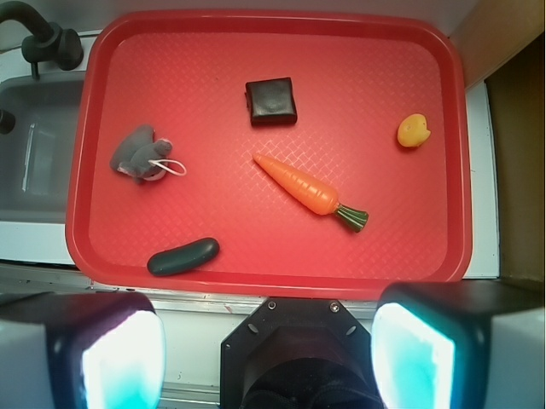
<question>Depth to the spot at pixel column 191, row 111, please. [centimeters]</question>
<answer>34 centimeters</answer>
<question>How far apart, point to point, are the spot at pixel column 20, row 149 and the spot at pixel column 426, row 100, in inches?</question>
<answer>20 inches</answer>
